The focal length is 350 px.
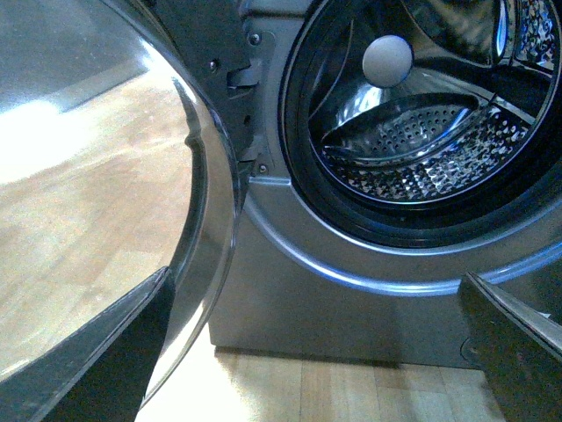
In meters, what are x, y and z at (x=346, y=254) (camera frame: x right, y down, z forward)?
(0.097, 0.057, 0.520)

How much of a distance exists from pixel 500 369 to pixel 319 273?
45.6 cm

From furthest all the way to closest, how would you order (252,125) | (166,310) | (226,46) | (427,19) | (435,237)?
1. (427,19)
2. (435,237)
3. (252,125)
4. (226,46)
5. (166,310)

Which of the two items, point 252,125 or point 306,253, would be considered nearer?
point 252,125

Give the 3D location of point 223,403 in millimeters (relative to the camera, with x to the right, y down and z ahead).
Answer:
(-98, 322, 601)

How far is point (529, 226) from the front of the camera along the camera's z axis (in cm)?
46.0

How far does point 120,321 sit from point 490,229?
1.728 ft

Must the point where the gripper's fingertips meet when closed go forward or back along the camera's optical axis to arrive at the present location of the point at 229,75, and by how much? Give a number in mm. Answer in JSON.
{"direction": "forward", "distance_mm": 243}

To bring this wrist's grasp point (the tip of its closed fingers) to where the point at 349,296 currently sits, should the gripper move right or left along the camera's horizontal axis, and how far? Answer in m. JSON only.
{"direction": "right", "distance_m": 0.102}

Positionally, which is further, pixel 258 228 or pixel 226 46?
pixel 258 228

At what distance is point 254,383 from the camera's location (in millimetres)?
630

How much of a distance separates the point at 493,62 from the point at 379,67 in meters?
0.238

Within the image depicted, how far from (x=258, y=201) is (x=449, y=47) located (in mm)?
610

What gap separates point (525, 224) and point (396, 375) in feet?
1.178

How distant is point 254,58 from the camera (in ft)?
1.217

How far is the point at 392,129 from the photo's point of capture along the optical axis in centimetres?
80.7

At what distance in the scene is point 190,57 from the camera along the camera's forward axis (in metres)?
0.274

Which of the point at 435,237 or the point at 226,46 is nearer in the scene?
the point at 226,46

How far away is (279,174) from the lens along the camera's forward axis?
45.9 cm

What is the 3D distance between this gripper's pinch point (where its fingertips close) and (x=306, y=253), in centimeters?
42.5

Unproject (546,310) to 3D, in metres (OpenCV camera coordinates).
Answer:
(0.412, 0.147, 0.538)

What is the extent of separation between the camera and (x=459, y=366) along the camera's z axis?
2.088 feet

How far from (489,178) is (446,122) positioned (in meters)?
0.317

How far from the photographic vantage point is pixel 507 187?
0.489 meters

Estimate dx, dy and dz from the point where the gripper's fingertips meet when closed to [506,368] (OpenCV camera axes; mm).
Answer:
(43, 14, -22)

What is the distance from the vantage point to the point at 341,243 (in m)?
0.510

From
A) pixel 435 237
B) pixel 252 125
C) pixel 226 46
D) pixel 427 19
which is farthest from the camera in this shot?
pixel 427 19
